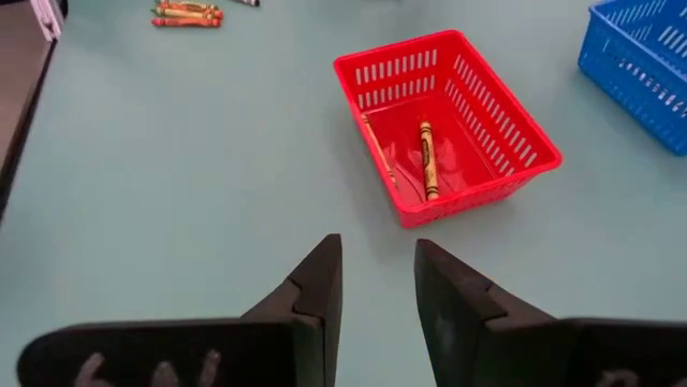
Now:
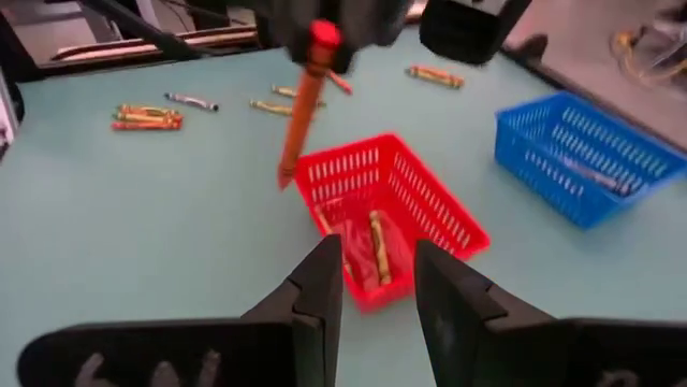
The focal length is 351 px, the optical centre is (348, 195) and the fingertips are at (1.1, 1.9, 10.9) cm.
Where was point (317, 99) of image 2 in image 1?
out of view
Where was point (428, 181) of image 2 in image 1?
[493, 89]
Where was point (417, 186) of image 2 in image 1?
[478, 95]
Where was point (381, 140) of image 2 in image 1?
[441, 40]
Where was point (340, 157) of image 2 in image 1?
[393, 59]
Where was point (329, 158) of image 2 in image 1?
[379, 59]
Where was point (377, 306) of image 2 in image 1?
[421, 223]
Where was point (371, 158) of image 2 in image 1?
[428, 61]
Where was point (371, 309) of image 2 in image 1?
[414, 225]
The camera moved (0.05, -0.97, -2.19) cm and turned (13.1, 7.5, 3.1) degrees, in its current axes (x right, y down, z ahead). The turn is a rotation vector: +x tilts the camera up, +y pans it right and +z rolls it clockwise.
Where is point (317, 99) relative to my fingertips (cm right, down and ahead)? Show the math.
Same point in image 1: out of view, so can't triangulate
Depth ~ 12.3 cm
Right of the camera = (x - centre x) * depth / focal length = (317 - 348) * 12.3 / 351 = -1.1 cm
Down from the camera = (y - centre y) * depth / focal length = (99 - 195) * 12.3 / 351 = -3.4 cm
Offset = (right, down, depth) - fingertips = (-1.1, -3.4, 12.3) - (1.1, 1.9, 10.9) = (-2.2, -5.3, 1.4) cm
If I closed now, would that point be between the fingertips? no
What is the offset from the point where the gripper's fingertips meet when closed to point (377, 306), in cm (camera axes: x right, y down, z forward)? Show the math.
Same point in image 1: (421, 223)
Lens distortion: small
Without the rotation = (421, 223) rotated by (-13.1, -7.5, -3.1) degrees = (380, 303)
Shift in x = 380 - 377 = 3 px, too small to triangulate
Depth ~ 27.8 cm
Right of the camera = (x - centre x) * depth / focal length = (377 - 348) * 27.8 / 351 = 2.3 cm
Down from the camera = (y - centre y) * depth / focal length = (306 - 195) * 27.8 / 351 = 8.8 cm
Offset = (right, down, depth) - fingertips = (2.3, 8.8, 27.8) - (1.1, 1.9, 10.9) = (1.2, 6.9, 16.9) cm
If I closed now, would that point be between the fingertips? no
